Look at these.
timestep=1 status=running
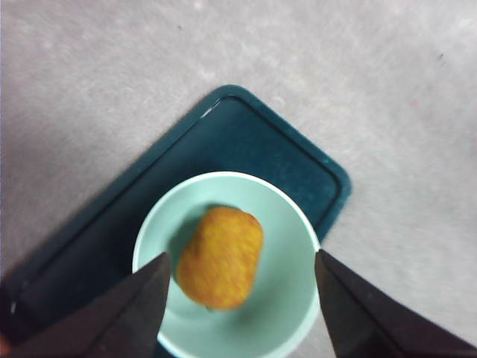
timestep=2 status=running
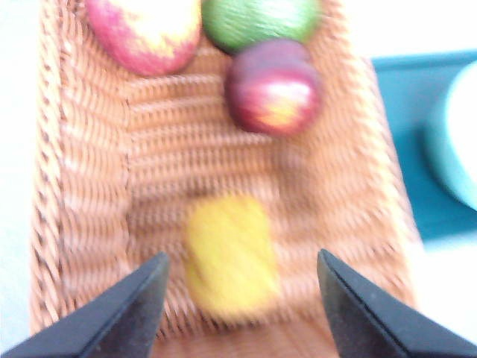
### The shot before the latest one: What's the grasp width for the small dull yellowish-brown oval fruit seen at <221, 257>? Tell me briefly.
Probably around 5.2 cm.

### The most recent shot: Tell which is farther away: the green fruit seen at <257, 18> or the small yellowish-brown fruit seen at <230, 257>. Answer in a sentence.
The green fruit, it's more distant.

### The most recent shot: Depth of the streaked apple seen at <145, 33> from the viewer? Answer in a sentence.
I'd say 20.4 cm.

